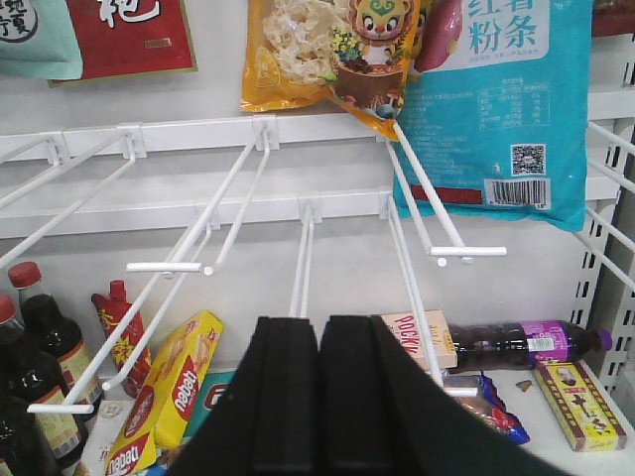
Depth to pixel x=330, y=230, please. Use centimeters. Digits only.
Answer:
62.8
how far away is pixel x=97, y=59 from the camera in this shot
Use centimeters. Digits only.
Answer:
47.4
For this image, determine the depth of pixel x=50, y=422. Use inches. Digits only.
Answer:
22.1
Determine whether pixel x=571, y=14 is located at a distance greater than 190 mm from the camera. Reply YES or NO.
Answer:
YES
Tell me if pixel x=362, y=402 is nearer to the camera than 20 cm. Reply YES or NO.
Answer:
YES
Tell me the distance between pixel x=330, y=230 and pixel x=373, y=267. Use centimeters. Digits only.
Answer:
8.2
